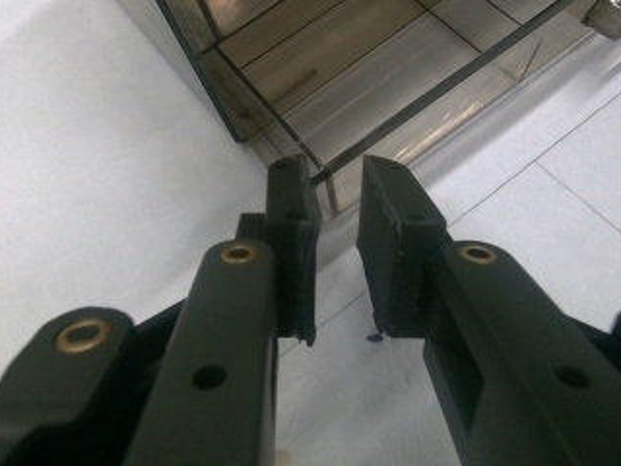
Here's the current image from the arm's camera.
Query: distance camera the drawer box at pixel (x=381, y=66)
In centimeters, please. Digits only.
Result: 14.3
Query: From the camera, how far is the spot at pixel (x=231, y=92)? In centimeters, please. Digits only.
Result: 11.9
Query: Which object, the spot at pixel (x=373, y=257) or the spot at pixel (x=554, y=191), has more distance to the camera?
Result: spot at pixel (x=554, y=191)
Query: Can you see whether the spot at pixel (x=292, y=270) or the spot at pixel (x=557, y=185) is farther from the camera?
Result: spot at pixel (x=557, y=185)
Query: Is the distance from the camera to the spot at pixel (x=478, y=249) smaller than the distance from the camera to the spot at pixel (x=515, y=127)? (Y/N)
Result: Y
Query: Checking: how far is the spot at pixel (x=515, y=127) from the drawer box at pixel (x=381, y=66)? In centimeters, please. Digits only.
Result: 4.8
